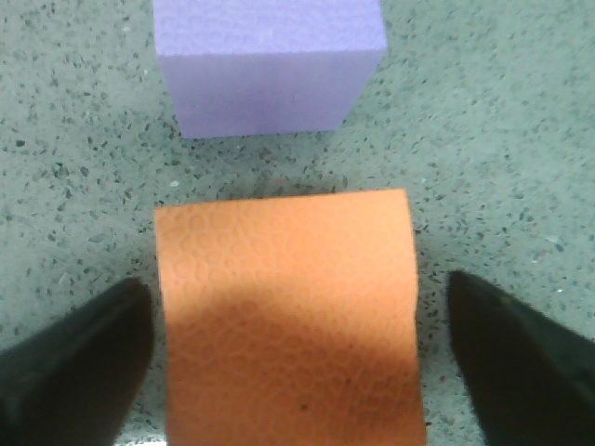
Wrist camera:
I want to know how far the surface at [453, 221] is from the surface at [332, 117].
0.062 meters
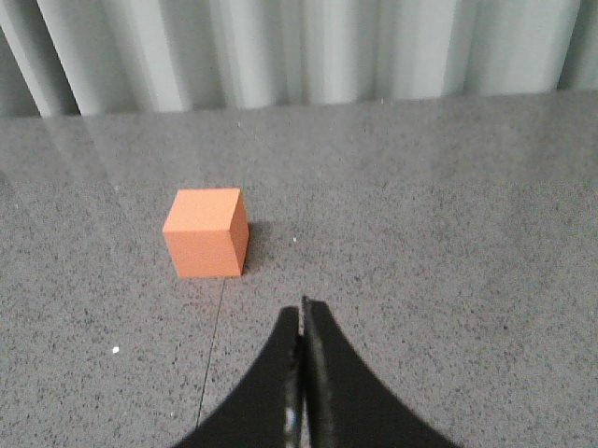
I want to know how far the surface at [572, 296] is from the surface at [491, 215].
0.114 meters
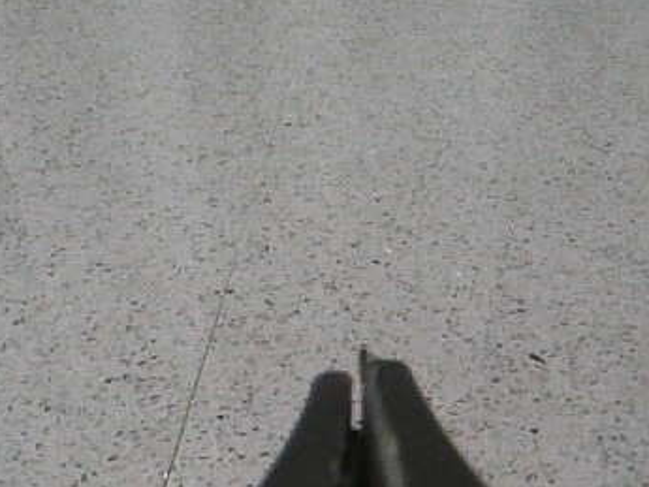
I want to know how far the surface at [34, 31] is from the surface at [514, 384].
0.366 meters
